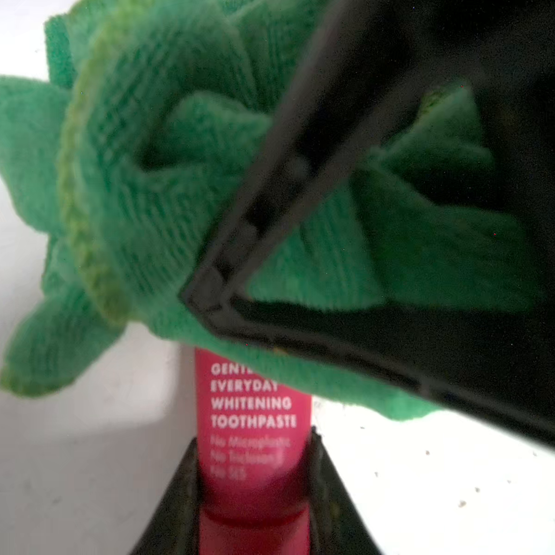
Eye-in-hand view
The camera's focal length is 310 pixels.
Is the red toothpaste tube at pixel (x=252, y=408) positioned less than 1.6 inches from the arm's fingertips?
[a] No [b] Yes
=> b
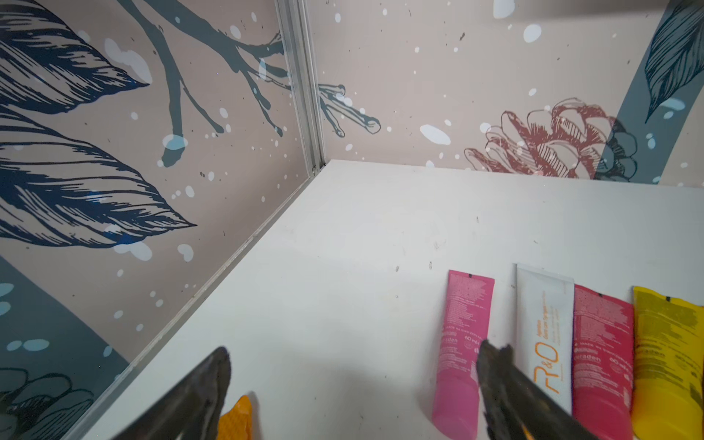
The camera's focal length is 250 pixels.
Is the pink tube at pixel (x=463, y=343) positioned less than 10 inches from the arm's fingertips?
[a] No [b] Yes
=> b
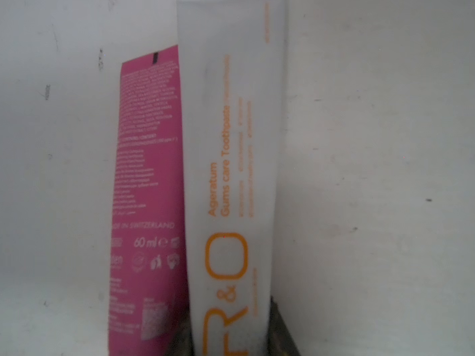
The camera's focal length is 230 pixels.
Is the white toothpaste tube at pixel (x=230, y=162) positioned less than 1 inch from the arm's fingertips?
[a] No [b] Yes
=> a
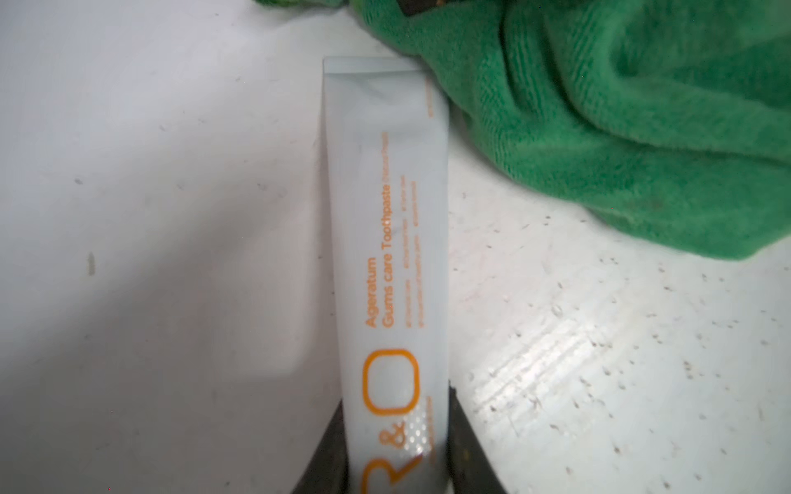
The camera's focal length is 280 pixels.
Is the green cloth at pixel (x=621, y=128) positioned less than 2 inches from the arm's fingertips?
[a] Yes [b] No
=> b
